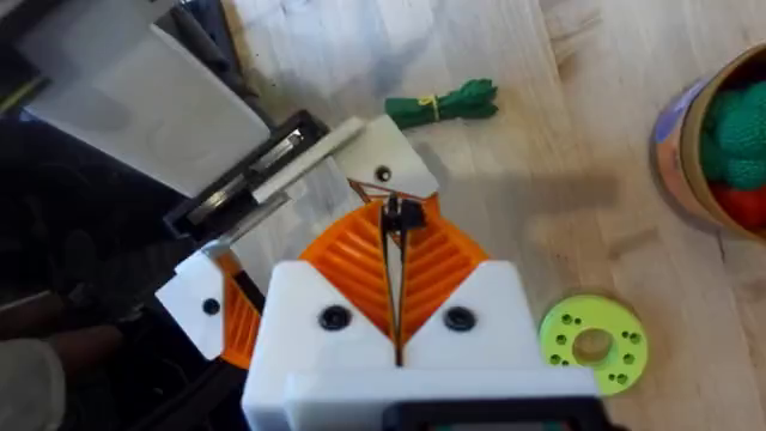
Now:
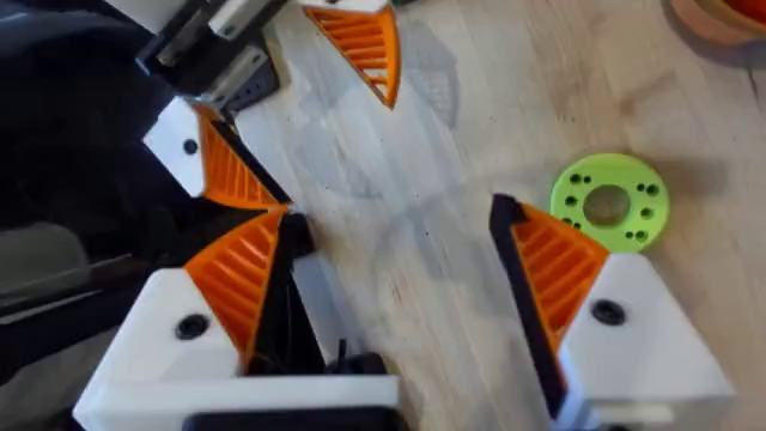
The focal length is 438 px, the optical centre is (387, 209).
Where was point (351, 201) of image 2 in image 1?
hidden
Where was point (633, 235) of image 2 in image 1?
[615, 377]
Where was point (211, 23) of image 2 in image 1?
[255, 191]
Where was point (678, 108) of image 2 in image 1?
[658, 262]
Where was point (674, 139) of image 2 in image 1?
[653, 289]
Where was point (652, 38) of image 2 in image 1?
[641, 197]
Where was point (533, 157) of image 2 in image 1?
[525, 289]
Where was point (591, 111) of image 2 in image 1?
[582, 254]
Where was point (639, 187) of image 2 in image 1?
[624, 334]
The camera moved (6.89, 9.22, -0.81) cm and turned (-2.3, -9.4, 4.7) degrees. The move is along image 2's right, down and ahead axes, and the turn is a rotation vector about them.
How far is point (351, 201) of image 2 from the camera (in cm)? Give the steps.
In image 1: hidden, so can't triangulate
Depth by eye ≈ 46.0 cm
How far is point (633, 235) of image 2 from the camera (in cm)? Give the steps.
In image 1: (615, 377)
Lens distortion: small
Corrected for the turn = (615, 377) rotated by (2.3, 9.4, -4.7) degrees = (726, 350)
Parallax in y = 350 - 235 = 115 px
Pixels from centre = 350 - 209 = 141 px
Depth = (focal length * move down - pixels from centre * move ahead) / parallax = (438 * 9.22 - 141 * (-0.81)) / 115 = (4038.36 - (-114.21)) / 115 = 4152.57 / 115 = 36.1 cm
